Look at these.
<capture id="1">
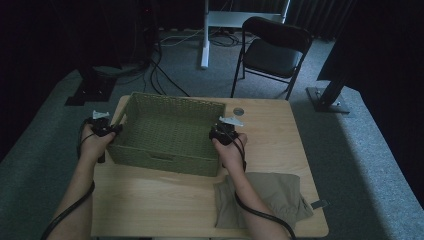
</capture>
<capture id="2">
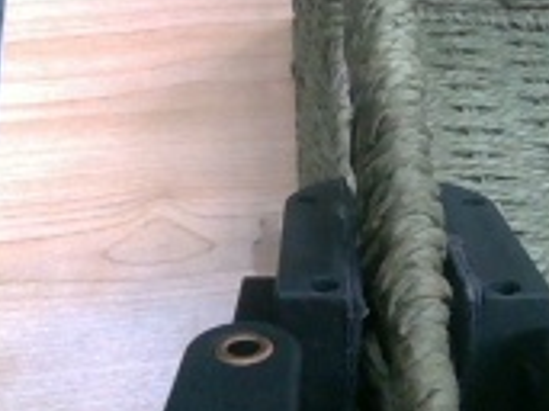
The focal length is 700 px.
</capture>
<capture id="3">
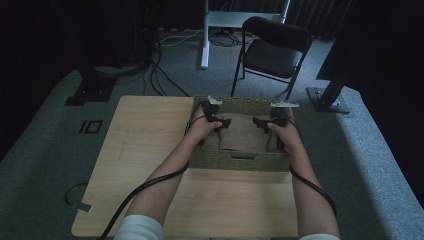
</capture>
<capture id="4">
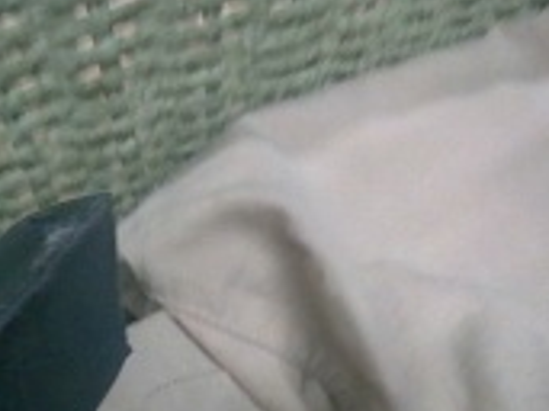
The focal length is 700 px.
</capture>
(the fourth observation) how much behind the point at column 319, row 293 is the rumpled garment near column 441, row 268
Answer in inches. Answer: around 1.3 inches
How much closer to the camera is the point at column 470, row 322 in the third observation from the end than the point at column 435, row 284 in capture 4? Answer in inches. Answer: 4.1 inches
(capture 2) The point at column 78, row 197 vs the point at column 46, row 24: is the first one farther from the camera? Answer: no
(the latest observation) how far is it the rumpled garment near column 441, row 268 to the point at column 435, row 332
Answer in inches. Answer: around 1.3 inches
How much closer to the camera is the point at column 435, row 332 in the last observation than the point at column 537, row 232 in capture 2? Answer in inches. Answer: 1.5 inches
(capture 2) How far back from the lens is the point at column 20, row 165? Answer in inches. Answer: around 8.6 inches
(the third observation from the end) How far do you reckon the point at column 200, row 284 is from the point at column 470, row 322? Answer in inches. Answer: around 5.1 inches
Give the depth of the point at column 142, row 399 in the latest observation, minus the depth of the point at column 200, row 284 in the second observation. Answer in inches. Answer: -2.4 inches
